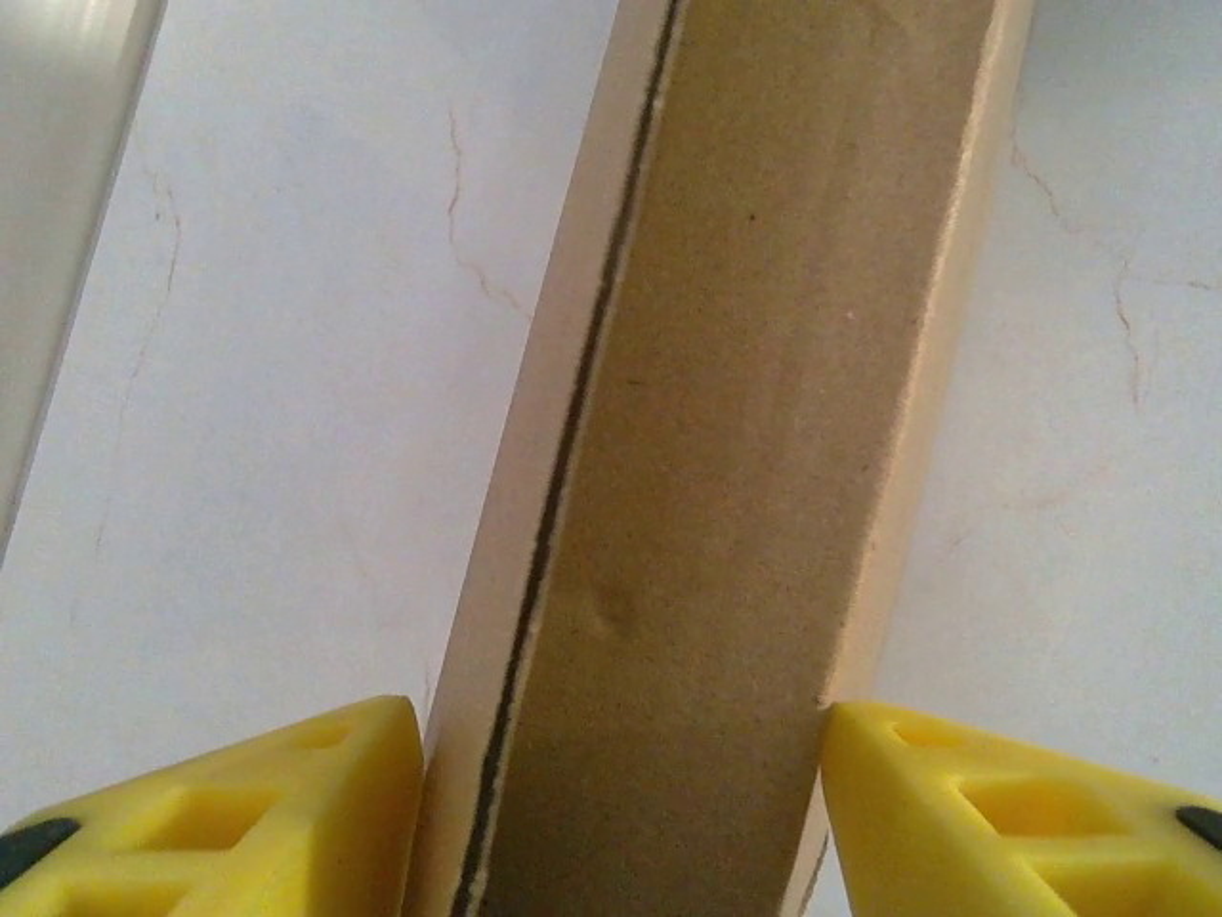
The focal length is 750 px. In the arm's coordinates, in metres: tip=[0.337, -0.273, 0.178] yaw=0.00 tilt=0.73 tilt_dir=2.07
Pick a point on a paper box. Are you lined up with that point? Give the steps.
Paper box: at (764, 383)
Going straight down, the gripper lands at: (624, 736)
Offset right in the image ≈ 0.020 m
Offset up in the image ≈ 0.043 m
Image right, in the arm's axes = (cos(yaw), sin(yaw)) = (cos(0.00), sin(0.00)) = (1.000, 0.000)
Image up, in the arm's axes = (-sin(yaw), cos(yaw)) = (0.000, 1.000)
Move = offset right × image right + offset up × image up = 0.020 × (1.000, 0.000) + 0.043 × (0.000, 1.000) = (0.020, 0.043) m
New position = tip + move = (0.337, -0.273) + (0.020, 0.043) = (0.357, -0.230) m
Distance to move = √(0.020² + 0.043²) = 0.047 m
Lined up (within 0.02 m)? 0.047 ≥ 0.02, so no
